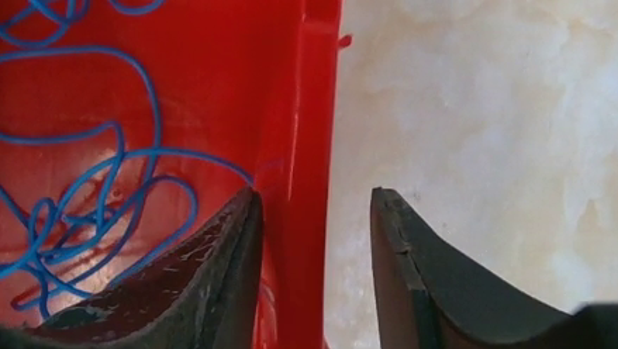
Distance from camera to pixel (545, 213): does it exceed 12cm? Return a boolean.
True
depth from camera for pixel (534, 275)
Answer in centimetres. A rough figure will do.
Around 22cm
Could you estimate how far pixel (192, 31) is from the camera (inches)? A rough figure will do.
Around 8in
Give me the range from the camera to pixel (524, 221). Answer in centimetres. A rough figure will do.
Around 22cm
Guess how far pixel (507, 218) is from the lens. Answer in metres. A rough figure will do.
Around 0.22m
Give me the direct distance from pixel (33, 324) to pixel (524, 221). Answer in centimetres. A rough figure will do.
Around 17cm
